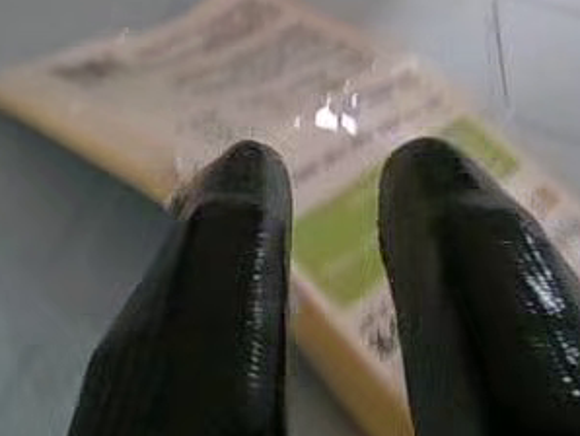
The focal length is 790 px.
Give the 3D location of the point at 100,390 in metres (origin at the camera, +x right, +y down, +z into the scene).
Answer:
(-0.016, 0.014, 0.066)

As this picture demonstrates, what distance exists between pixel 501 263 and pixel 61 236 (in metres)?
0.134

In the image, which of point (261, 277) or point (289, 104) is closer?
point (261, 277)

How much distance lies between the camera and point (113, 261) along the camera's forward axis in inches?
7.19

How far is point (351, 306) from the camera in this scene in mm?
166

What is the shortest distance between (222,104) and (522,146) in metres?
0.120

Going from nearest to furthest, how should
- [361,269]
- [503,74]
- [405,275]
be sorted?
[405,275], [361,269], [503,74]

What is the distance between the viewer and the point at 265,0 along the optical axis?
26.8cm

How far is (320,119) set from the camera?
0.207 m

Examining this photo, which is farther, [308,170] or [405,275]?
[308,170]

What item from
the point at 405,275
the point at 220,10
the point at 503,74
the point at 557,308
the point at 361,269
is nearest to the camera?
the point at 557,308

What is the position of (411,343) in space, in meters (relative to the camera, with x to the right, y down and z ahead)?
(0.013, 0.013, 0.085)

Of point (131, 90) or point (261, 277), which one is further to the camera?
point (131, 90)

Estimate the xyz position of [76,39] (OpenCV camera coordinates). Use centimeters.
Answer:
(-6.7, -5.6, 24.1)

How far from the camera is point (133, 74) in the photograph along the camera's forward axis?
219mm

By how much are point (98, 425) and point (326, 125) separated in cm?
14.9

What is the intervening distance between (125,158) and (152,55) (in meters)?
0.066

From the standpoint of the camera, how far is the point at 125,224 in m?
0.191

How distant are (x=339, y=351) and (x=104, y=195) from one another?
0.073 metres

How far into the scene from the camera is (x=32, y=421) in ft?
0.493

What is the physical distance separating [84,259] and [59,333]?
2.1 cm

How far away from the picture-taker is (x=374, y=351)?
6.35 inches

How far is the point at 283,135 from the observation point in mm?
197
